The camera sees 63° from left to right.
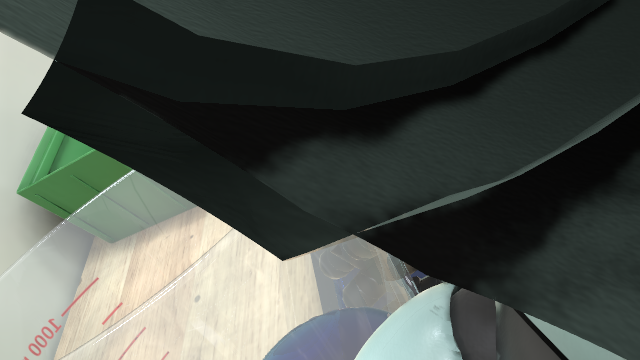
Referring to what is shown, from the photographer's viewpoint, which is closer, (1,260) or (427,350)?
(427,350)

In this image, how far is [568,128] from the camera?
4.2 centimetres

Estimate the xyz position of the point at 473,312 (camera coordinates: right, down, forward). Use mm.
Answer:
(25, 21, 85)

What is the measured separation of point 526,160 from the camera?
0.120ft

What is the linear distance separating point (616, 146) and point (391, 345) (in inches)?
2.32

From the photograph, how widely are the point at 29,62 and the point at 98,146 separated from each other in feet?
2.574

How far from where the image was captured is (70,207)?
22.76 inches

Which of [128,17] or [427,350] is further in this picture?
[427,350]

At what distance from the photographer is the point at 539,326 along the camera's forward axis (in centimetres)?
7.1

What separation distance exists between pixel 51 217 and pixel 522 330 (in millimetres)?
666

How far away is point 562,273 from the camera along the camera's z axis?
0.023 metres

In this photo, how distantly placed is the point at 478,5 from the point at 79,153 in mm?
672

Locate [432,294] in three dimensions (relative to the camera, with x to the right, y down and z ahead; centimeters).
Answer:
(2.0, 2.0, 9.2)

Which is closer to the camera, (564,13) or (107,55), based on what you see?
(107,55)

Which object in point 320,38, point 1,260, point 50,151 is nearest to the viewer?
point 320,38

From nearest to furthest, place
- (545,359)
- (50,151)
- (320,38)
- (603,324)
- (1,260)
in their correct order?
(603,324) → (320,38) → (545,359) → (1,260) → (50,151)

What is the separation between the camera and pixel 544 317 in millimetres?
18

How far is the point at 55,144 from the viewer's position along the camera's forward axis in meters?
0.616

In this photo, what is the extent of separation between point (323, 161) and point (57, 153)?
26.51 inches

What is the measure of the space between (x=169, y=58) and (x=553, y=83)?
0.036 metres

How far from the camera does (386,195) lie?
25 millimetres

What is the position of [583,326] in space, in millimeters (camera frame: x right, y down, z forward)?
(9, 5, 18)

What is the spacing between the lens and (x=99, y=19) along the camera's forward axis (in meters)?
0.018
